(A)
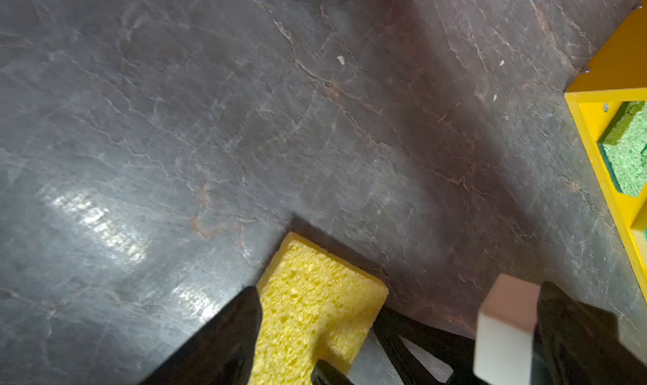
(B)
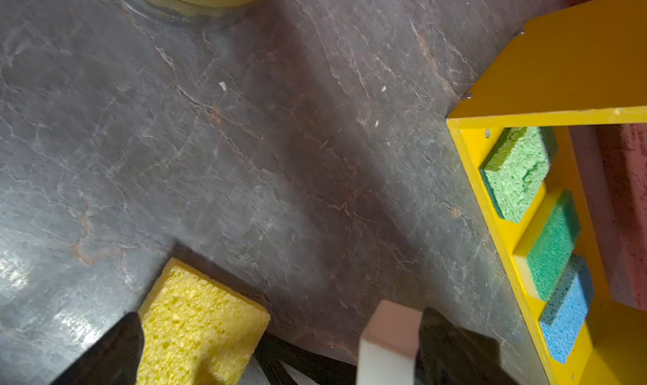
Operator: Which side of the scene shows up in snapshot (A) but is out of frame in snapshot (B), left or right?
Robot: left
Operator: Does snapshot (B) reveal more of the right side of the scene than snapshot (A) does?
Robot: yes
